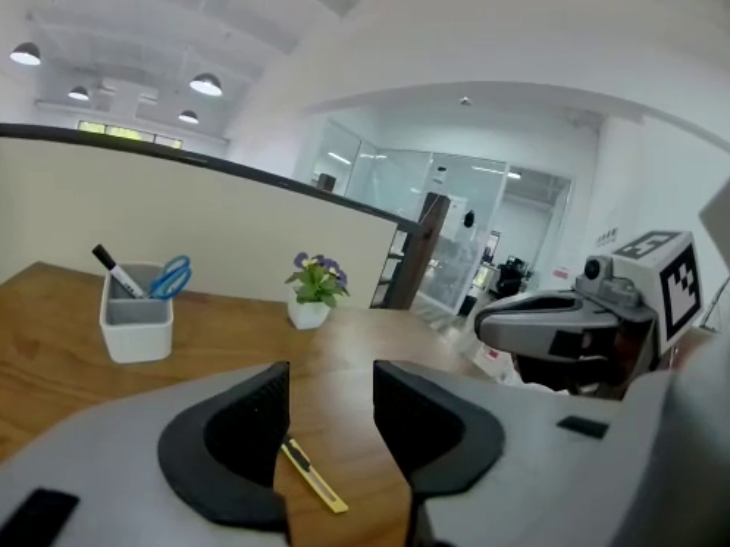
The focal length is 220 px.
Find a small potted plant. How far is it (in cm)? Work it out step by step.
Position in the image: (320, 278)
Endpoints: (293, 291), (346, 289)
Apparent size = sqrt((346 - 293)^2 + (291 - 289)^2) = 53 px
Physical size ≈ 9.3 cm
Depth = focal length * physical size / apparent size = 220 * 9.3 / 53 = 38.6 cm
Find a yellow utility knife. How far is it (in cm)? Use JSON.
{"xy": [291, 446], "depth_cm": 19.1}
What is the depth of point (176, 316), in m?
0.333
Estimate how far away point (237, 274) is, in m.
0.597
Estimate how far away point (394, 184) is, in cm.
394.3
